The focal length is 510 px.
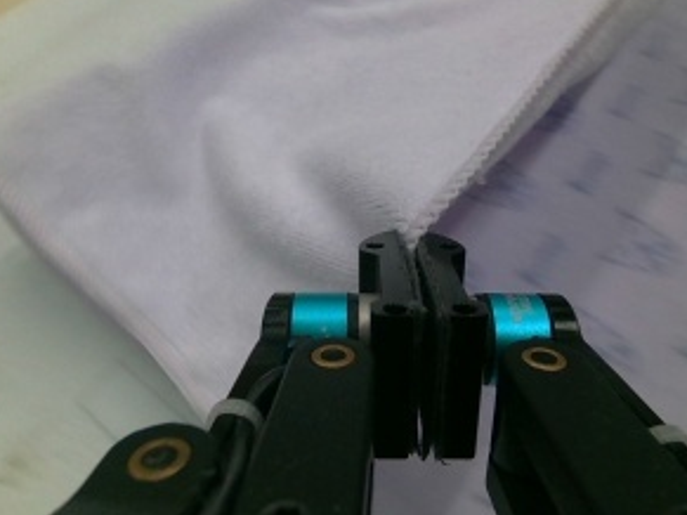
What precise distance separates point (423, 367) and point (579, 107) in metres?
0.21

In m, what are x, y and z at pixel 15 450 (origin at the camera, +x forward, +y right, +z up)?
(0.185, -0.117, -0.068)

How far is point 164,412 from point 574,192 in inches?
7.39

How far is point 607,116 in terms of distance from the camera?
240 millimetres

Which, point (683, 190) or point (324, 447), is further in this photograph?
point (683, 190)

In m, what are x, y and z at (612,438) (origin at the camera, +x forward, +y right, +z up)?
(0.056, 0.030, -0.020)

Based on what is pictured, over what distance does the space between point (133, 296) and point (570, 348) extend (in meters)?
0.16

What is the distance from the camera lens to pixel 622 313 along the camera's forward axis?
0.19m

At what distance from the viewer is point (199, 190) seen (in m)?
0.21

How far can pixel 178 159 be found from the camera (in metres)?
0.22

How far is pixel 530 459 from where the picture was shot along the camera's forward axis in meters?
0.07

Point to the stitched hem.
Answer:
(494, 145)

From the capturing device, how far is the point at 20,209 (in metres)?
0.20

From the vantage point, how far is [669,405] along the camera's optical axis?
0.17 metres

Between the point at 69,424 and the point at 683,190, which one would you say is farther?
the point at 683,190

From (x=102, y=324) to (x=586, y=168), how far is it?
8.52 inches

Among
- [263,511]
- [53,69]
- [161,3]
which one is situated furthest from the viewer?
[161,3]

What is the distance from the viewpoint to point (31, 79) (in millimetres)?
302
